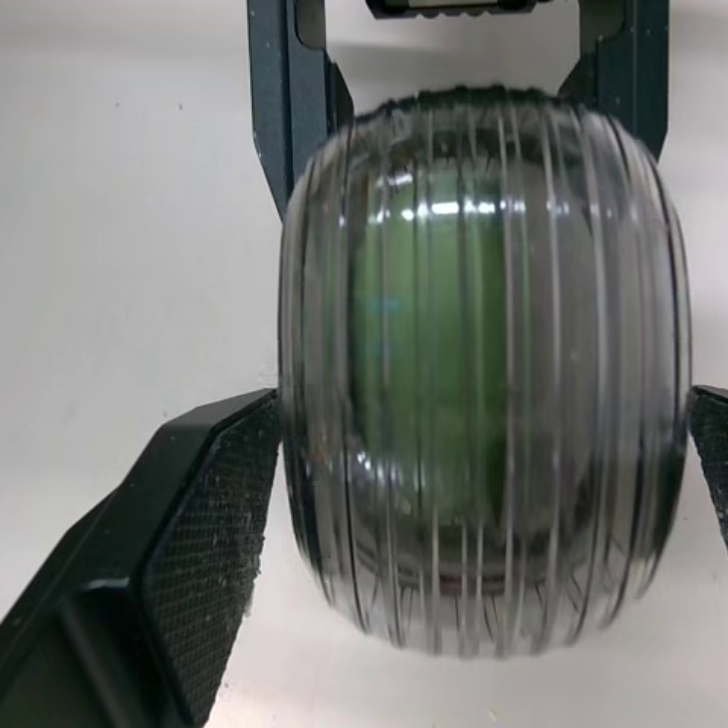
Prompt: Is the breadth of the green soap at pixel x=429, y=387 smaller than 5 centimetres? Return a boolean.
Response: true

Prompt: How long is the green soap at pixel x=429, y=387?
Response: 4.1 centimetres

